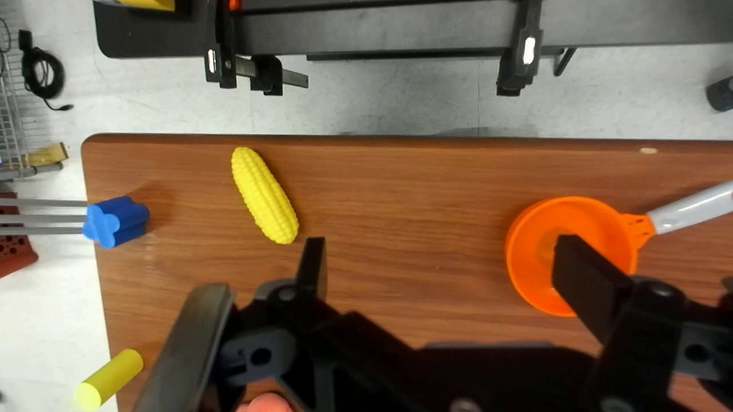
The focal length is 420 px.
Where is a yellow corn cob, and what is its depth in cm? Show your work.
Position in the image: (265, 195)
Edge pixels: (237, 147), (290, 243)
Size in pixels = √((290 - 237)² + (243 - 147)²) = 110 px
Physical size ≈ 9.3 cm
Depth = focal length × physical size / size in pixels = 420 × 9.3 / 110 = 35.5 cm
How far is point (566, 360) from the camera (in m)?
0.094
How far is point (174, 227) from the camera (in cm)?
40.9
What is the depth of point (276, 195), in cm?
35.4
